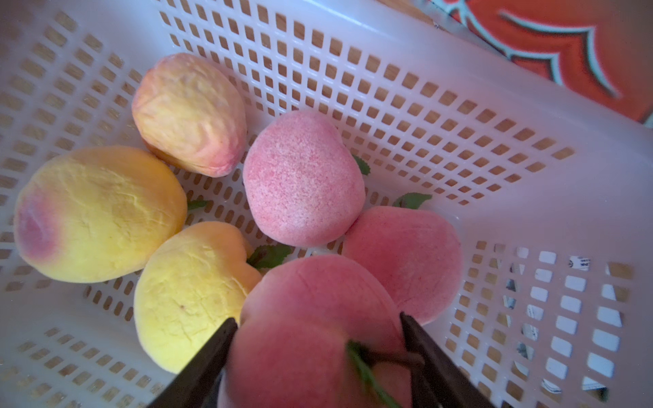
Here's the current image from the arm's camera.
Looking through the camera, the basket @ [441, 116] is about 0.127 m away.
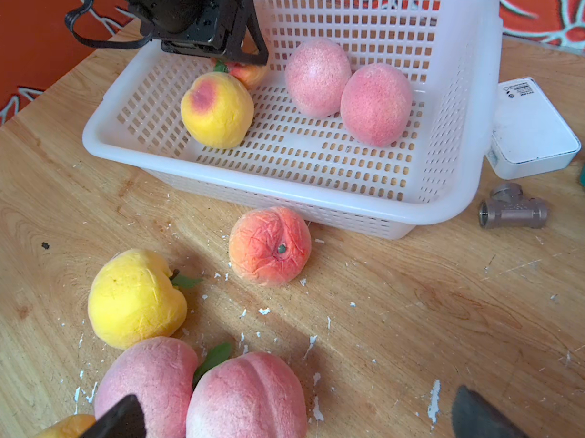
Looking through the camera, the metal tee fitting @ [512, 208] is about 0.276 m away.
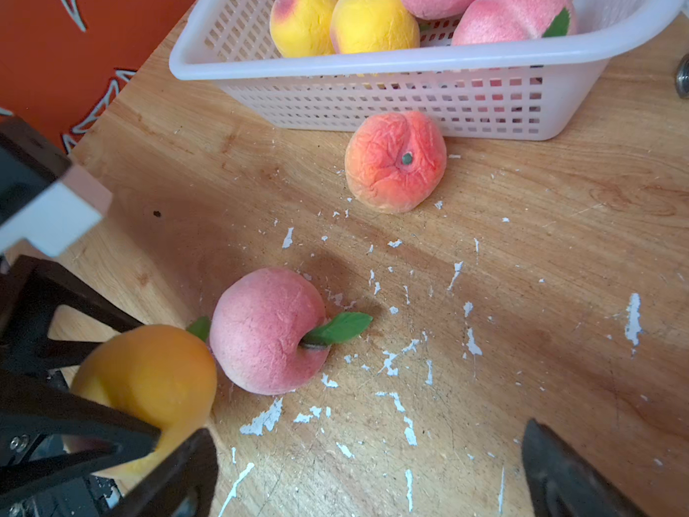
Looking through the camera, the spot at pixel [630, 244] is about 0.191 m away.
